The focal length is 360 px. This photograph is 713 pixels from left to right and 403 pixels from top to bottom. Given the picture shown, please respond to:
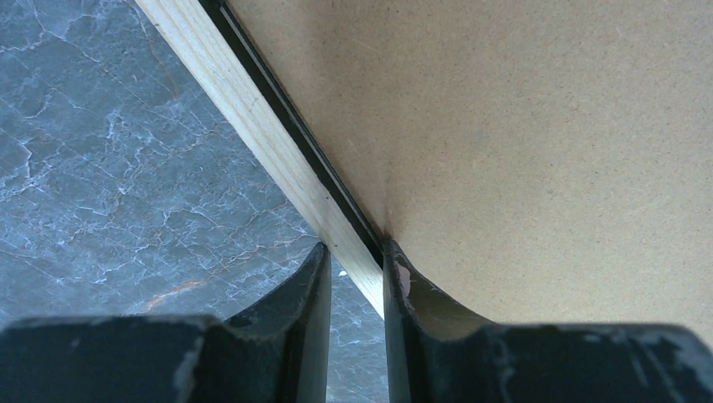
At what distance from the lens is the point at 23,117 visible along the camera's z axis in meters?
0.14

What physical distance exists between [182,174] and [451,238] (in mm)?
117

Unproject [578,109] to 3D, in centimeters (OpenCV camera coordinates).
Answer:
(6.9, -3.0, 11.5)

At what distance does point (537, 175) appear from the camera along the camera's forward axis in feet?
0.43

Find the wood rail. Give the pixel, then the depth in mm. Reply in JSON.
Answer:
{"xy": [252, 117], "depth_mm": 128}

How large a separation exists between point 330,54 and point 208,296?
15.6cm

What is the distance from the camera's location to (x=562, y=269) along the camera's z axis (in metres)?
0.16

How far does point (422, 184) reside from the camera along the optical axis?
14.0cm

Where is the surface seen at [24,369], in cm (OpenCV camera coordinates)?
(-2.9, 1.5, 3.2)

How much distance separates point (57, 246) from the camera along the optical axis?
0.19m

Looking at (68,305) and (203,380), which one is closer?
(203,380)

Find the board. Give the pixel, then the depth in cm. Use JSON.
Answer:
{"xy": [521, 143], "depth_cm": 12.5}

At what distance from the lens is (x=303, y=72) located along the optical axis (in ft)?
0.39

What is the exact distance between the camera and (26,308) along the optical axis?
233 mm

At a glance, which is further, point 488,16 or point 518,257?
point 518,257

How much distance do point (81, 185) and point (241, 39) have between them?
0.11 metres

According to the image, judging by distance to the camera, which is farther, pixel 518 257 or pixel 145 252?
pixel 145 252

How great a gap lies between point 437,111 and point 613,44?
0.05 meters

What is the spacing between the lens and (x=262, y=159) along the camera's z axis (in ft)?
0.46
